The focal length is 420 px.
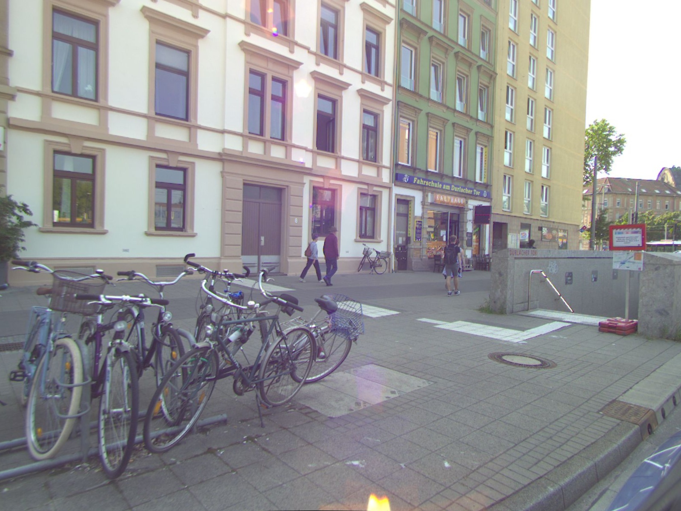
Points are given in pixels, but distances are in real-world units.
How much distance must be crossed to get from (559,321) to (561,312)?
1209mm

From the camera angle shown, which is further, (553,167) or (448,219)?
(553,167)

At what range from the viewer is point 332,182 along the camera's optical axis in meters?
16.9

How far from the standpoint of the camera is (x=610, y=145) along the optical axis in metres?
50.3

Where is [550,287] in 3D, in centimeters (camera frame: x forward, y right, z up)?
(1023, 493, -71)

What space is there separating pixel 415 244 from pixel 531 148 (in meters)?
14.5

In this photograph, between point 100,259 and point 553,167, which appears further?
point 553,167

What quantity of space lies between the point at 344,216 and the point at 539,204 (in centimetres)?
1854

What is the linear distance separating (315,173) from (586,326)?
11.0 m

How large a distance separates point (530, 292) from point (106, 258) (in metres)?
10.7

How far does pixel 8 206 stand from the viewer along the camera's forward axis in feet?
29.1

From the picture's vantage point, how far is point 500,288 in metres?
9.08

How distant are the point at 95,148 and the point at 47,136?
1.10 metres

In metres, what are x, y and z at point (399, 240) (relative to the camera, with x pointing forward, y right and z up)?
(20.26, 2.81, 0.70)

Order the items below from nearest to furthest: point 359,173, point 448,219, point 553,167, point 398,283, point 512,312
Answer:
point 512,312
point 398,283
point 359,173
point 448,219
point 553,167

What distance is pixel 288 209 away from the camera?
1534cm

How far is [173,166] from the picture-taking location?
41.2ft

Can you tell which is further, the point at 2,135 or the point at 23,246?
the point at 23,246

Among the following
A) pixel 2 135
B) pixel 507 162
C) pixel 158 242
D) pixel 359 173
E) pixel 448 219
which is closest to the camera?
pixel 2 135

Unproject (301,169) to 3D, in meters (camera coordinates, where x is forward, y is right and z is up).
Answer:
(15.45, -1.43, 3.05)

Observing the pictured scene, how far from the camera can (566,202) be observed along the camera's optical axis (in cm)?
3338

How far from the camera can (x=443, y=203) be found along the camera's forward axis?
2276 centimetres

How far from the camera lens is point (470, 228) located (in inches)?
957
